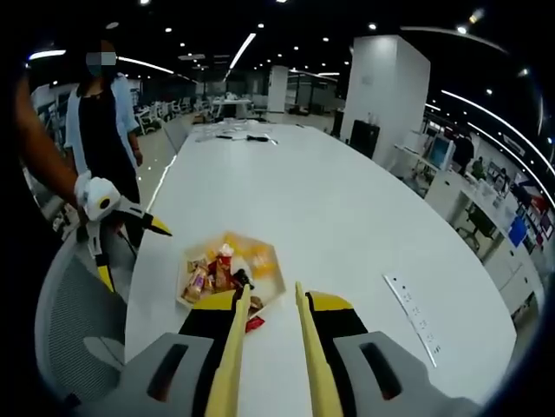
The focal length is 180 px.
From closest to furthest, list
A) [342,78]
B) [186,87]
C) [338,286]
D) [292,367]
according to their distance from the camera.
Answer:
[292,367], [338,286], [342,78], [186,87]

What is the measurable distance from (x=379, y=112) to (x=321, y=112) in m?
3.539

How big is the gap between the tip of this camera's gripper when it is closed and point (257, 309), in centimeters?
18.8

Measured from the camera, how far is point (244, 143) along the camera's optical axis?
1049 mm

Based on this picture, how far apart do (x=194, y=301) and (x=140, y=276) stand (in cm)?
15.7

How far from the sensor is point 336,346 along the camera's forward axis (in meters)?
0.053

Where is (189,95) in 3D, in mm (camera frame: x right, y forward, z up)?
(-2762, 4618, 3828)

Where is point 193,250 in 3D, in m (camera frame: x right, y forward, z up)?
(-0.172, 0.361, -0.082)

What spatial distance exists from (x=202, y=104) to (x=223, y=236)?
6156 mm

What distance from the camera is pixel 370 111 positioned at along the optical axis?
2238mm

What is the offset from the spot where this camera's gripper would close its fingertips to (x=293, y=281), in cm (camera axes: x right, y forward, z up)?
(2.9, 23.1, -8.6)

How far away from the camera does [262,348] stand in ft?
0.793

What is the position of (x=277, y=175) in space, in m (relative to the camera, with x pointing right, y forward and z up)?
(0.012, 0.726, 0.147)

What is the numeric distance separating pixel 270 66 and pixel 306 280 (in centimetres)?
649.4

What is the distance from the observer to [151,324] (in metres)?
0.235

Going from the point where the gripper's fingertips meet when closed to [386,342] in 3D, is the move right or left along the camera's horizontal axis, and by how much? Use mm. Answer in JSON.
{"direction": "right", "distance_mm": 32}

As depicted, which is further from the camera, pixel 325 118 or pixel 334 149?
pixel 325 118

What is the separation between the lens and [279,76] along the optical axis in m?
4.798

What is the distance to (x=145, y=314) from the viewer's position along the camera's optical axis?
0.809ft

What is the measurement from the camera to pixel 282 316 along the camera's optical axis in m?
0.294

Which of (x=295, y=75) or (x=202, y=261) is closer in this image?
(x=202, y=261)

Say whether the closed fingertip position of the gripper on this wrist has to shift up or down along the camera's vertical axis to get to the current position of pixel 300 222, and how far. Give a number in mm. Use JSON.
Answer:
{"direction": "up", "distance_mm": 27}

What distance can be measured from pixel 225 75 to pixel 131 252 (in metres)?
6.323

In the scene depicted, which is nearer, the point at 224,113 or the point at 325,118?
the point at 224,113

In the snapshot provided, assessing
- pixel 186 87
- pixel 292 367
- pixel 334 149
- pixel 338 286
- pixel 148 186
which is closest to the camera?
pixel 292 367

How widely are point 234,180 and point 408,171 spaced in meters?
3.005

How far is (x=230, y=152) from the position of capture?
0.910 m
